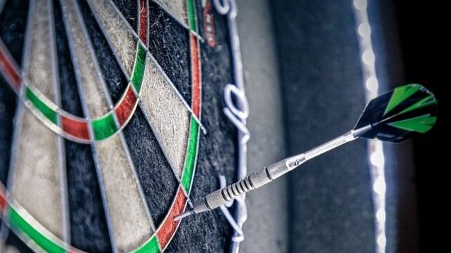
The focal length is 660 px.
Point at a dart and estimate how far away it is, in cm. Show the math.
Position in the image: (370, 125)
Edge pixels: (175, 218), (433, 97)
Size in the image = sqrt((433 - 175)^2 + (218 - 97)^2) = 285 px
True size: about 13.0 cm
Distance from the camera = focal length * true size / size in the image = 660 * 13.0 / 285 = 30.1 cm
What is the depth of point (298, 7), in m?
0.408
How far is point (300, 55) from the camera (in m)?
0.408
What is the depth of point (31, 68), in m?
0.238
